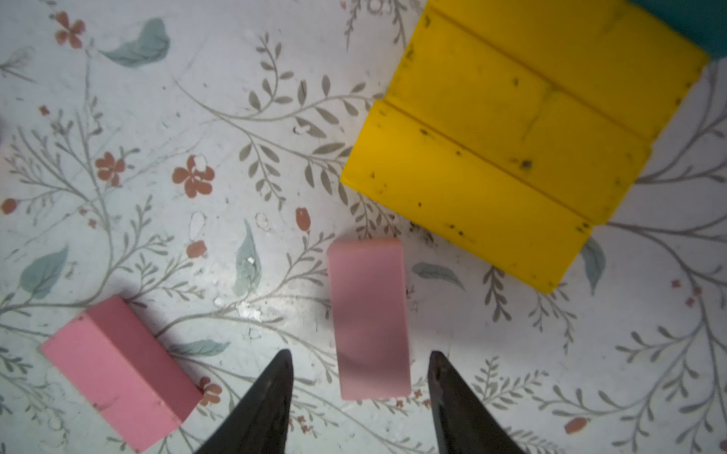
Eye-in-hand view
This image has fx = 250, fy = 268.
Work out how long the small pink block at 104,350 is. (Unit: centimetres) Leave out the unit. 5.9
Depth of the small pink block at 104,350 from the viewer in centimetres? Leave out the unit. 10.4
